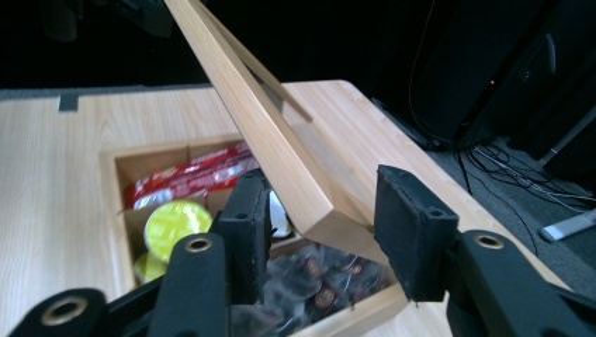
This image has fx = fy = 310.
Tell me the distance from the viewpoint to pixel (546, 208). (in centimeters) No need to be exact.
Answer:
approximately 155 centimeters
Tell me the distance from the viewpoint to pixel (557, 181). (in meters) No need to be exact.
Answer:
approximately 1.75 meters
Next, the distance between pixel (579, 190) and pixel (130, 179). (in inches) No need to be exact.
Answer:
approximately 90 inches
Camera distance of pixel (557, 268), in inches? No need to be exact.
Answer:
approximately 50 inches
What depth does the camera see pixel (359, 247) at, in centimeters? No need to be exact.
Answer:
approximately 11 centimeters
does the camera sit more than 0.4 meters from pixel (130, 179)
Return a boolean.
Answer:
false
